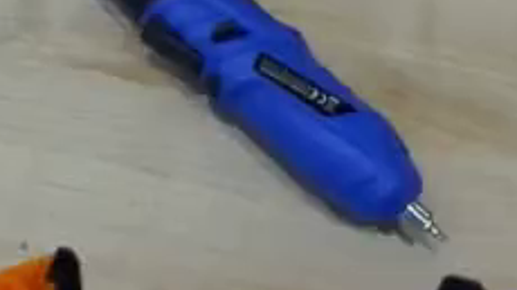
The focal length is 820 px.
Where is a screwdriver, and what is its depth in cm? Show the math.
Location: (246, 66)
Endpoints: (227, 120), (303, 40)
Apparent span = √((303 − 227)² + (120 − 40)²) = 110 px
Physical span ≈ 5.1 cm
Depth = focal length × physical span / apparent span = 820 × 5.1 / 110 = 38.0 cm
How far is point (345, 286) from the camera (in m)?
0.39
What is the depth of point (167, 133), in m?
0.40
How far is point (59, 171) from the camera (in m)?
0.39
